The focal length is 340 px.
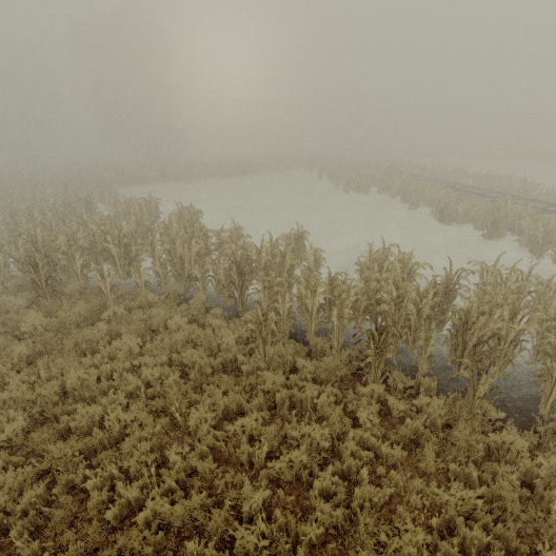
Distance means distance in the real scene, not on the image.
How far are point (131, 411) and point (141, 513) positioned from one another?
210cm

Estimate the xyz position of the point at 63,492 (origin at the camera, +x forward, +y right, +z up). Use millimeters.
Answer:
(4869, -3166, -3179)

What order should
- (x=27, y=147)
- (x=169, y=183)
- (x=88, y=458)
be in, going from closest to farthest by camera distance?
(x=88, y=458) < (x=169, y=183) < (x=27, y=147)

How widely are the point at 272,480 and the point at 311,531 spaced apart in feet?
3.59

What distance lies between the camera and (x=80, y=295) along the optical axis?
36.3 ft

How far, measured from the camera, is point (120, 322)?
30.3 feet

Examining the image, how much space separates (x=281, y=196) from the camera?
29.2 metres

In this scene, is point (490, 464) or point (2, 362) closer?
point (490, 464)

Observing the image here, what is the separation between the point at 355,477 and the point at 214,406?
8.53 feet

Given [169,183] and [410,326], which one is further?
[169,183]

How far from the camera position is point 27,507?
4463 millimetres

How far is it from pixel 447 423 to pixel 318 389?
236cm

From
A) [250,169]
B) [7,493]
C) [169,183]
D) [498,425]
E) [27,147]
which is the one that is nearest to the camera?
[7,493]

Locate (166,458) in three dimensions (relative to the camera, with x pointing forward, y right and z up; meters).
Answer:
(5.37, -1.81, -2.96)

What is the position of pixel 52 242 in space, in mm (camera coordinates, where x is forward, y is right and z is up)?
(11942, -7825, 1187)

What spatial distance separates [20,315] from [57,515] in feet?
23.4

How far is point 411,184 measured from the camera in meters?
23.7

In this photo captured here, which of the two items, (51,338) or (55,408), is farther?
(51,338)

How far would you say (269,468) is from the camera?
5.14 m

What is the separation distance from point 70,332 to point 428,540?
28.5ft
